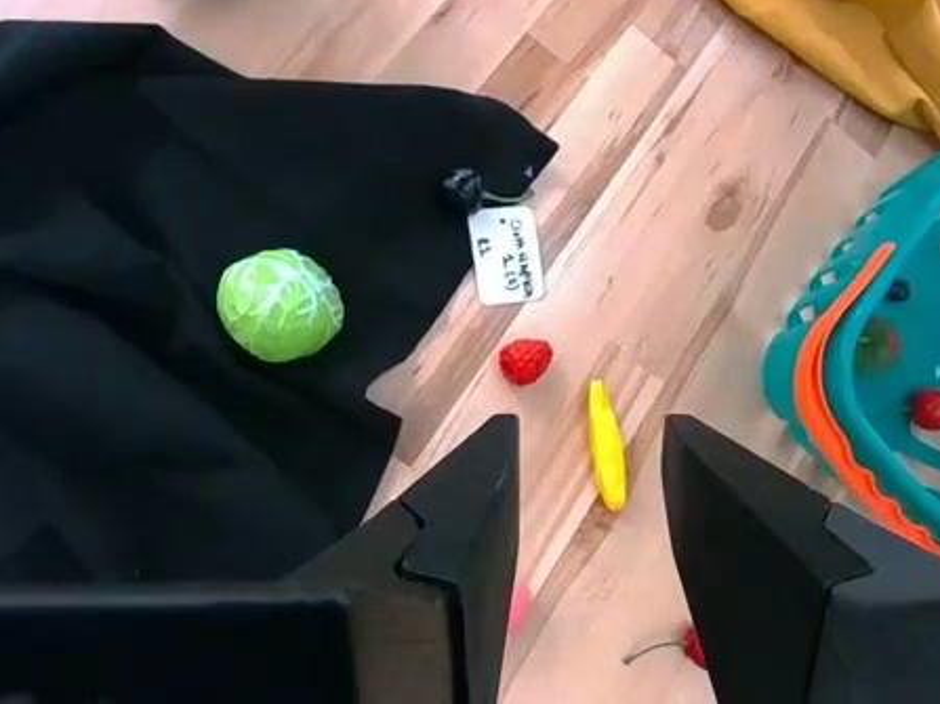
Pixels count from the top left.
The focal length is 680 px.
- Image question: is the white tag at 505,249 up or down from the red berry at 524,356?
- Up.
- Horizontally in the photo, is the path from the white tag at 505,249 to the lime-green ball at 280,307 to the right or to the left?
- Left.
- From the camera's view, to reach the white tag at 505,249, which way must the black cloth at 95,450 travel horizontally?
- Right.
